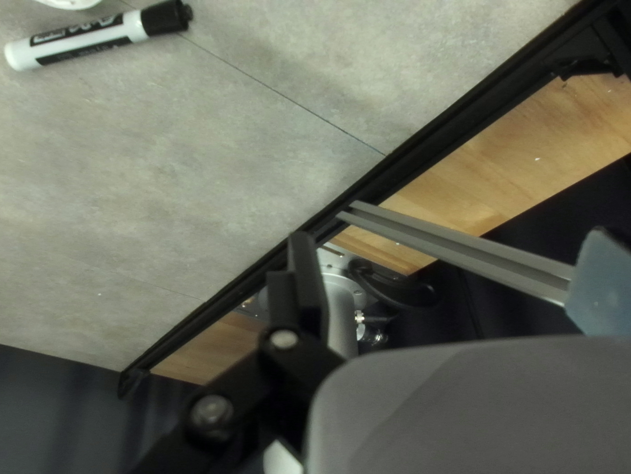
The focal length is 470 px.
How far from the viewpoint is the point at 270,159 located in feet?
1.23

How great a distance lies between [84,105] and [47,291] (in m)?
0.31

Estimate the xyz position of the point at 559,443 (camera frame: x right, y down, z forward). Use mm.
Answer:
(34, 29, 68)

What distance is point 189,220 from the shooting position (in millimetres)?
438

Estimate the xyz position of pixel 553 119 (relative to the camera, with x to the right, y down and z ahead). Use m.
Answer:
(0.169, -0.084, 0.355)

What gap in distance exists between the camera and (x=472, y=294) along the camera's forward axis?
0.57 metres

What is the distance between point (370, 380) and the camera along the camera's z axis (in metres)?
0.08

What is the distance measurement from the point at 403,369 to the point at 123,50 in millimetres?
292

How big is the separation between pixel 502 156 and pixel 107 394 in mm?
685

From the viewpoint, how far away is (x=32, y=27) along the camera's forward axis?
280 mm

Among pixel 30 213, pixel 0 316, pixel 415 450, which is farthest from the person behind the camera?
pixel 0 316

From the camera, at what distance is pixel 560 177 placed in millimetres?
402

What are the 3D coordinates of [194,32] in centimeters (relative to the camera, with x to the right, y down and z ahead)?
(-7.5, -12.7, 28.8)

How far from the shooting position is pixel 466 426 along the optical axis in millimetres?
70

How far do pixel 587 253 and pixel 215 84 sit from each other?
0.25m

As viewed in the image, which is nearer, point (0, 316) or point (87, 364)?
point (0, 316)

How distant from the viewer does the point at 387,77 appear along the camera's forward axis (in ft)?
1.04

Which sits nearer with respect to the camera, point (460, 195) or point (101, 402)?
point (460, 195)

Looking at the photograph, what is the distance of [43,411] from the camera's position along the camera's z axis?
0.68 m

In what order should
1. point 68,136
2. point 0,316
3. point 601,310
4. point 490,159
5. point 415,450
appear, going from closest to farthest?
point 415,450, point 601,310, point 68,136, point 490,159, point 0,316

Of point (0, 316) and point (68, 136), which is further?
point (0, 316)

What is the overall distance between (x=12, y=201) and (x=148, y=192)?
132 mm

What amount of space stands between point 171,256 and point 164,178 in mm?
121
